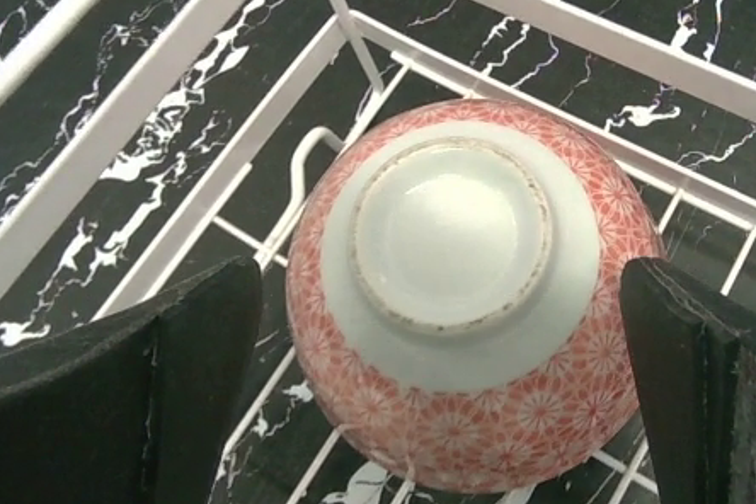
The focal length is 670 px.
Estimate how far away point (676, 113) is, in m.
0.270
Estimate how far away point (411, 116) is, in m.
0.184
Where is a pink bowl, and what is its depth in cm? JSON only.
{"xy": [463, 242], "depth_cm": 15.2}
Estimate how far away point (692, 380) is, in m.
0.105
